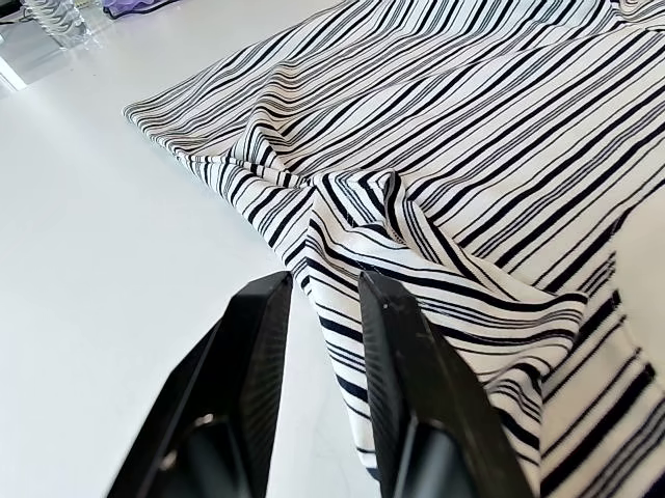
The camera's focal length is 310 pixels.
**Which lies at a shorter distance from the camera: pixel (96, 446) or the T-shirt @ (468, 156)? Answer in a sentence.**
From the camera's viewpoint, the closer of pixel (96, 446) and the T-shirt @ (468, 156) is pixel (96, 446).

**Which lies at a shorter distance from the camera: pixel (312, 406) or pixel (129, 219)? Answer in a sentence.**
From the camera's viewpoint, the closer of pixel (312, 406) and pixel (129, 219) is pixel (312, 406).

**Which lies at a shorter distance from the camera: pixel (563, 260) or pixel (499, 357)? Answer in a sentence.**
From the camera's viewpoint, the closer of pixel (563, 260) and pixel (499, 357) is pixel (499, 357).

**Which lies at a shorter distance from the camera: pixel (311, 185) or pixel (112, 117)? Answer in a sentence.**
From the camera's viewpoint, the closer of pixel (311, 185) and pixel (112, 117) is pixel (311, 185).

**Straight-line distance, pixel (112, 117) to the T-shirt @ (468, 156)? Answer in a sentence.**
The distance from pixel (112, 117) to the T-shirt @ (468, 156) is 33 cm.

